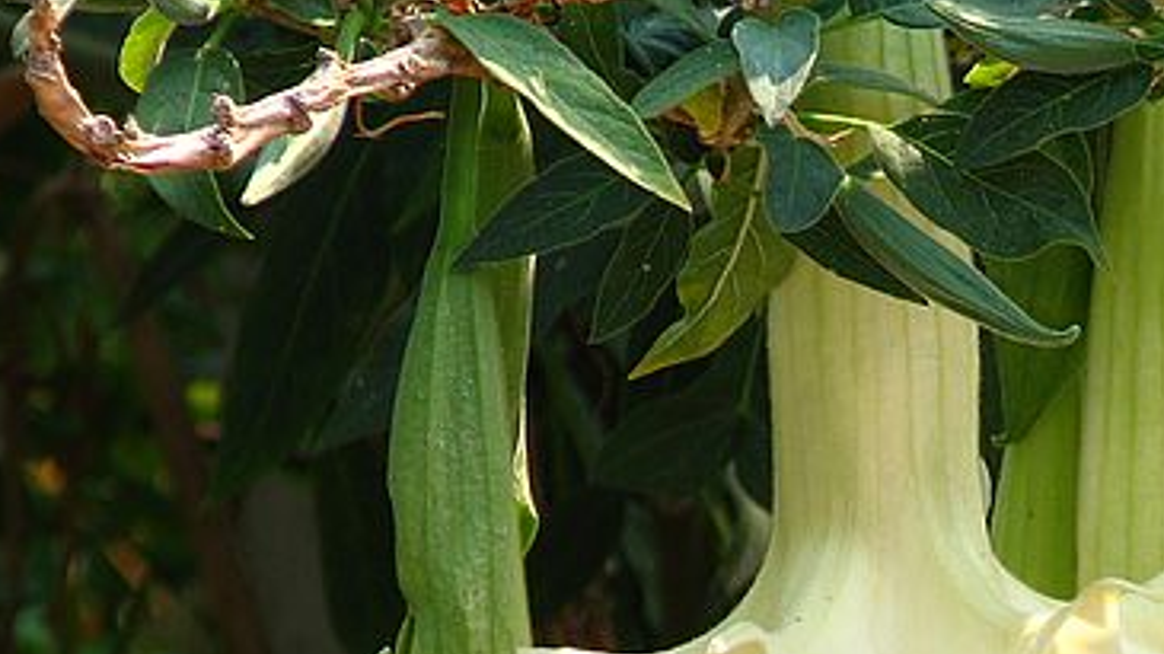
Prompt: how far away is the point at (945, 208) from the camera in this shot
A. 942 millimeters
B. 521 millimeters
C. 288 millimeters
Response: A. 942 millimeters

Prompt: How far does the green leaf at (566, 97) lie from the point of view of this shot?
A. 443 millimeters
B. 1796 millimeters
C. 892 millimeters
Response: C. 892 millimeters

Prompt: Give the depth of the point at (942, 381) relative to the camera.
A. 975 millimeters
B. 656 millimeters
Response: A. 975 millimeters

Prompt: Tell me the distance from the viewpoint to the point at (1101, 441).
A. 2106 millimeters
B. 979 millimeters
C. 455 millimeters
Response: B. 979 millimeters

